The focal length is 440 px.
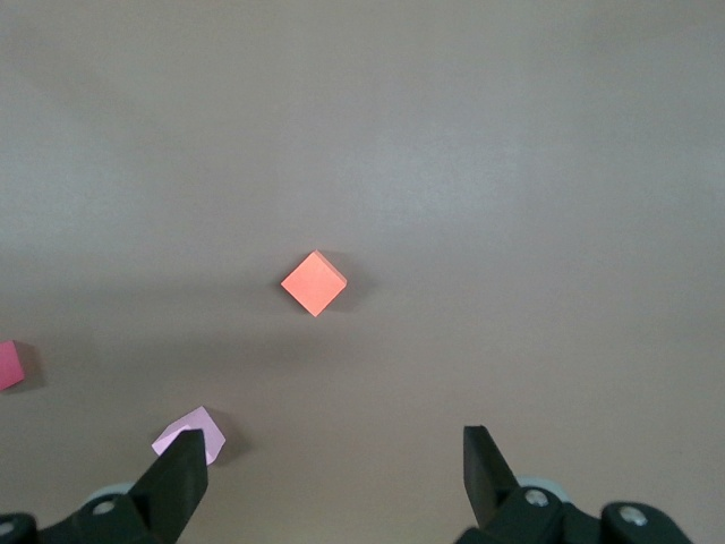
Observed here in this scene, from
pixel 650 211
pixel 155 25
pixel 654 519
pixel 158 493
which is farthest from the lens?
pixel 650 211

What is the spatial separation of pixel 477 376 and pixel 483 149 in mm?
326

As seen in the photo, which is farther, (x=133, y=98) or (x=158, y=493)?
(x=133, y=98)

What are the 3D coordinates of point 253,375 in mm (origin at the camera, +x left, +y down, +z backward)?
(165, 149, -642)

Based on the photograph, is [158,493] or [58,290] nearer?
[158,493]

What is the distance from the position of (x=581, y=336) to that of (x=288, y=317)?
42.8cm

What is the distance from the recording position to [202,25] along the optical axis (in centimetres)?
57.5

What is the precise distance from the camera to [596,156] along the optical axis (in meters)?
0.604

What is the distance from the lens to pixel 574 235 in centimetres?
61.8

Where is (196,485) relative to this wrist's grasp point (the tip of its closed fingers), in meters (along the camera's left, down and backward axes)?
(0.045, 0.011, 0.019)

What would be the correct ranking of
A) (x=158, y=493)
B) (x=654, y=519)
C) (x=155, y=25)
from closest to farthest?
(x=654, y=519) < (x=158, y=493) < (x=155, y=25)

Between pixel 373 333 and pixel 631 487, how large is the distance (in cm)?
46.9

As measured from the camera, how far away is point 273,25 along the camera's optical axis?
1.889 ft

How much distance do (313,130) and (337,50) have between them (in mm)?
109

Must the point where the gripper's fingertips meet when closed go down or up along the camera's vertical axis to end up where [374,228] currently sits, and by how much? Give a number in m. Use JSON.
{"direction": "up", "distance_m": 0.123}

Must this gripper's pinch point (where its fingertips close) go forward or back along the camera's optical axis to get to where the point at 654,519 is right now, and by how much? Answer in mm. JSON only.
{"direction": "back", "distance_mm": 70}

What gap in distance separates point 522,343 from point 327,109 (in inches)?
17.00

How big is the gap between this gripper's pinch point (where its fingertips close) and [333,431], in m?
0.522

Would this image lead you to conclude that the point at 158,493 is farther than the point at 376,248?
No

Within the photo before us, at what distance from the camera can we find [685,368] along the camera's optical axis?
25.45 inches

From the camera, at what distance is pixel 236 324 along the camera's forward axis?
63.1 centimetres

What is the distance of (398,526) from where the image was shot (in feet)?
2.214

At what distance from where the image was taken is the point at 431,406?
2.135ft

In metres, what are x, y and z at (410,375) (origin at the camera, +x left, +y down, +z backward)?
(-0.066, 0.150, -0.644)

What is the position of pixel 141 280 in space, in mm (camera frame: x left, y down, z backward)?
(319, 10, -620)

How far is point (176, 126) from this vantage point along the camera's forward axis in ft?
1.942

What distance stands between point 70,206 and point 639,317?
0.826 meters
